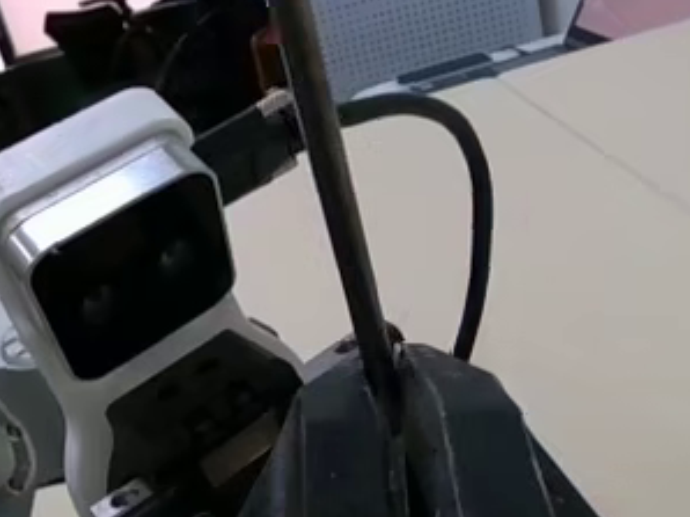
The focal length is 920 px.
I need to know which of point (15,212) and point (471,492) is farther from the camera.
Point (15,212)
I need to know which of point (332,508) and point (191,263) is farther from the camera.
Point (191,263)
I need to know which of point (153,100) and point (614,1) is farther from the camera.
Point (614,1)
